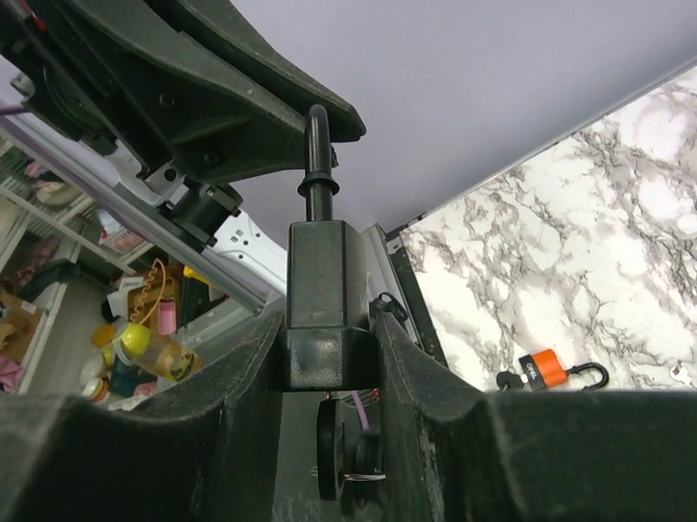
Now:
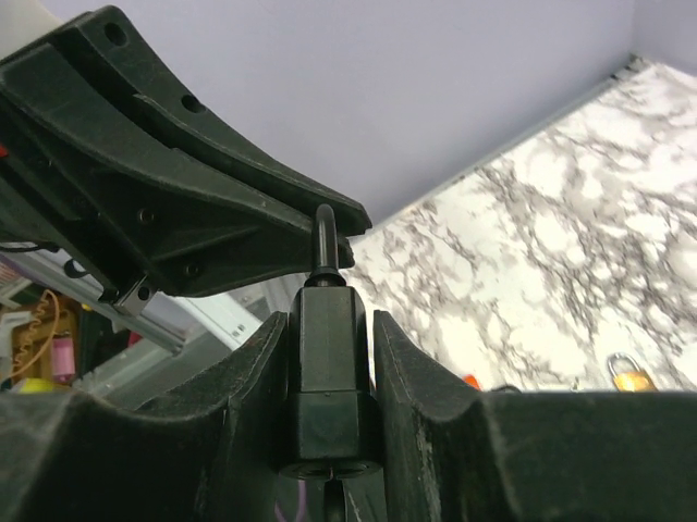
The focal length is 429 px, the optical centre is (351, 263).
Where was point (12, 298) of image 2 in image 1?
[129, 265]
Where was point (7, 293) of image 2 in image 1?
[125, 260]
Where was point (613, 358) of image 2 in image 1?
out of view
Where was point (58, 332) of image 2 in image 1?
[164, 297]
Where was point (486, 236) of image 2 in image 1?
[579, 204]
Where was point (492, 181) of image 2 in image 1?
[591, 145]
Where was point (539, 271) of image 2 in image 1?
[641, 242]
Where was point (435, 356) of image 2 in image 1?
[511, 328]
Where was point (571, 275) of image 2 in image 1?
[681, 247]
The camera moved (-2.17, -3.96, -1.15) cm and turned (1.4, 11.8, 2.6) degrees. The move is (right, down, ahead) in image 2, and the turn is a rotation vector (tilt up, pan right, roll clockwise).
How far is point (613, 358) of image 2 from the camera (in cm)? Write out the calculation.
Match in image 1: out of view, so can't triangulate
Depth: about 52.4 cm
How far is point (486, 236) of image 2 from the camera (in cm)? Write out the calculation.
Match in image 1: (579, 204)
Lens distortion: small
Corrected for the turn = (579, 204) rotated by (-1.4, -11.8, -2.6) degrees = (473, 211)
Parallax in y = 211 - 236 = -25 px
Pixels from centre = 211 - 263 = -52 px
Depth = (focal length * move down - pixels from centre * move ahead) / parallax = (429 * (-3.96) - (-52) * (-1.15)) / (-25) = (-1698.84 - 59.8) / (-25) = -1758.64 / (-25) = 70.3 cm
